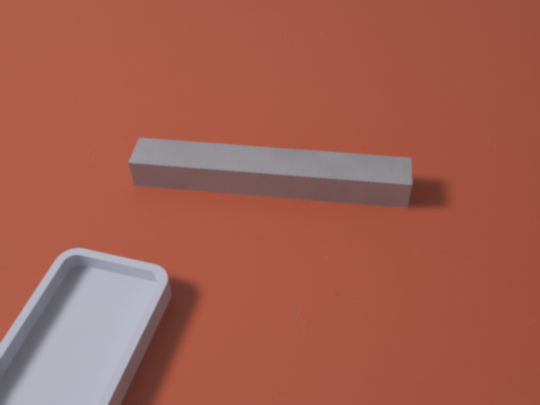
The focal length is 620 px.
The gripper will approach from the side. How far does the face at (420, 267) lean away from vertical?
Around 90°.
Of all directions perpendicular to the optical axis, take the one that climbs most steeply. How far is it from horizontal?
Around 44°.
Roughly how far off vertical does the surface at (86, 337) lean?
Around 90°.
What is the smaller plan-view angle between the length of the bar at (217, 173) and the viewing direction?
Around 81°.
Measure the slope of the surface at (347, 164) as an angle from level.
Around 0°.
